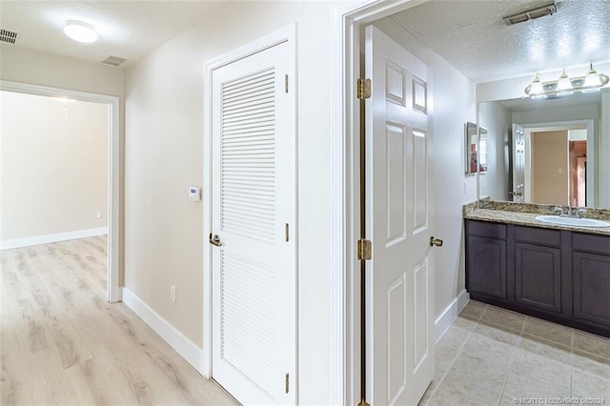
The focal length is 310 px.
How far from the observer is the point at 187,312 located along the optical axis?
232 cm

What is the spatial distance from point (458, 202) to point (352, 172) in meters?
2.12

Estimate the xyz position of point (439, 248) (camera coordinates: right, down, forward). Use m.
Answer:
(1.13, 0.38, 2.61)

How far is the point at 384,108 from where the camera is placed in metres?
1.46

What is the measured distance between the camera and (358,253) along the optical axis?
139 cm

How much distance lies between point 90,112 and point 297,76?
6586mm

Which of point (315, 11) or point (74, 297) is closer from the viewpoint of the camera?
point (315, 11)

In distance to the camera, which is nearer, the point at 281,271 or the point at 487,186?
the point at 281,271

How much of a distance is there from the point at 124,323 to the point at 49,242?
444 cm

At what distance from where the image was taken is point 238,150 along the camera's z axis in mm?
1842

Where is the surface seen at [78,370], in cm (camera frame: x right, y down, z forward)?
(-159, 117, 218)

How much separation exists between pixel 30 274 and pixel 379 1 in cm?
529

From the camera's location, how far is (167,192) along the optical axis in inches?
101

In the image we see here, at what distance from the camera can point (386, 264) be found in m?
1.48

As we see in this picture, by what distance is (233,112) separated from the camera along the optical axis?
186 centimetres

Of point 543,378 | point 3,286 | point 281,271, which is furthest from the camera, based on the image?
point 3,286

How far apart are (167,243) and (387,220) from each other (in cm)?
190

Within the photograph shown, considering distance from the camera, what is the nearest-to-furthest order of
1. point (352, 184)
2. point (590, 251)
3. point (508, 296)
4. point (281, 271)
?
point (352, 184), point (281, 271), point (590, 251), point (508, 296)

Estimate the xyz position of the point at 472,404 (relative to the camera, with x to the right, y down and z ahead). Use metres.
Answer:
(1.00, 1.21, 1.86)

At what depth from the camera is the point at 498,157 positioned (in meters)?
3.43

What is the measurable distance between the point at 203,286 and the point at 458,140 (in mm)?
2579

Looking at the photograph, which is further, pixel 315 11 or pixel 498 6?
pixel 498 6

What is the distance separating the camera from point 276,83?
1584 mm
